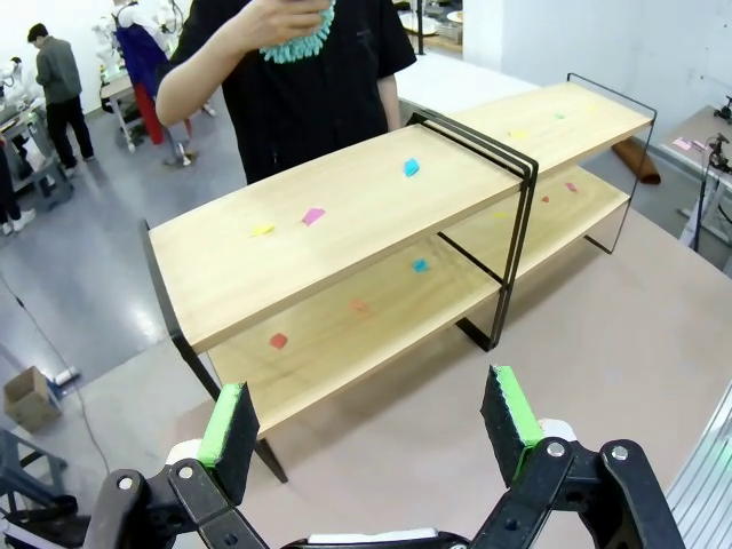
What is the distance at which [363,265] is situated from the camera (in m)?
0.410

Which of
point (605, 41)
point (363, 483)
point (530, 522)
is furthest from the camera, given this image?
point (605, 41)

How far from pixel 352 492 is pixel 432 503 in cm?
11.5

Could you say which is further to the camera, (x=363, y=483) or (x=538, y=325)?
(x=538, y=325)

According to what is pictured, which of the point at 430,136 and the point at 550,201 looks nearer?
the point at 430,136

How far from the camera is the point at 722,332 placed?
0.672 metres

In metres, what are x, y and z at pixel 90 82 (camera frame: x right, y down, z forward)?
(-3.061, -2.242, 3.313)

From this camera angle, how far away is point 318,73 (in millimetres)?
690

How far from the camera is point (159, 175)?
2763 millimetres

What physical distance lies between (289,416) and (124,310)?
172.5cm

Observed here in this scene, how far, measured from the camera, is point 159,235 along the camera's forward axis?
44.2 cm

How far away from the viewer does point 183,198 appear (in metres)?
2.473

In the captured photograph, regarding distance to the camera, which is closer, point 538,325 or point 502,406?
point 502,406

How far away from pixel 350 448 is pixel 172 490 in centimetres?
54.0

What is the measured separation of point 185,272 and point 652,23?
366.2cm

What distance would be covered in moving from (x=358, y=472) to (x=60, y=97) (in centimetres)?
379.0

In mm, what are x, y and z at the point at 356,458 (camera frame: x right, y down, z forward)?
(-28, 248, 580)

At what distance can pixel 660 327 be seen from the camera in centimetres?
69.8

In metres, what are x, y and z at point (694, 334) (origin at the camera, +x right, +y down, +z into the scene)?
(0.664, 0.090, 0.677)

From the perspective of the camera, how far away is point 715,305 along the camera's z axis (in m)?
0.722

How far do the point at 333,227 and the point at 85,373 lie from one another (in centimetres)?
172.8

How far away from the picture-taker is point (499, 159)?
519mm

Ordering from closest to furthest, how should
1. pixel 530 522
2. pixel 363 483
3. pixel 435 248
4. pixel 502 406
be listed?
pixel 530 522 → pixel 502 406 → pixel 363 483 → pixel 435 248
